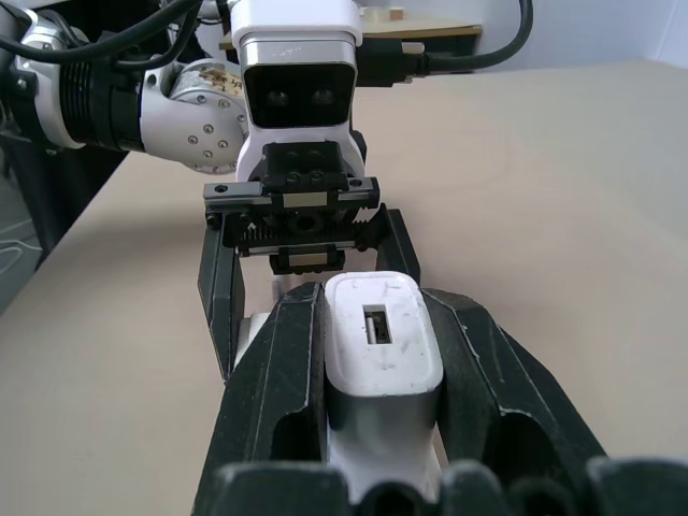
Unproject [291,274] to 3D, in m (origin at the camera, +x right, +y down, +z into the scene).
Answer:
(-0.026, 0.009, 0.234)

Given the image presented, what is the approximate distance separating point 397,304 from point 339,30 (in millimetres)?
110

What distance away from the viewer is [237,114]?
0.810ft

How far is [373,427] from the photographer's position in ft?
0.261

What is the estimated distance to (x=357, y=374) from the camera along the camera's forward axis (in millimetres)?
78

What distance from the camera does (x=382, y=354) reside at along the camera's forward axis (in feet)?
0.267

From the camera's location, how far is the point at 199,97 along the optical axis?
0.794 feet

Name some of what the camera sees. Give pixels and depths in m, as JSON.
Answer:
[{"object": "charger", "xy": [382, 348], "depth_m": 0.082}]

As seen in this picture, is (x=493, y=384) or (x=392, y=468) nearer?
(x=493, y=384)

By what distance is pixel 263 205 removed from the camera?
181 millimetres

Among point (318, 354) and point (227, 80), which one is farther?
point (227, 80)

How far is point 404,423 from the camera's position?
0.260 feet

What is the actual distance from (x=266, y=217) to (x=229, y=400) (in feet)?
0.434

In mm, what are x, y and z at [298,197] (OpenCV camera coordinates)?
(-17, -25, 179)

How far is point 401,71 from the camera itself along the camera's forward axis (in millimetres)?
173

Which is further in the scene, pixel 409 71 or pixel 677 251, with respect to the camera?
pixel 677 251

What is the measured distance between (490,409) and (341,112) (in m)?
0.144

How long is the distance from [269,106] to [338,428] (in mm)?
129
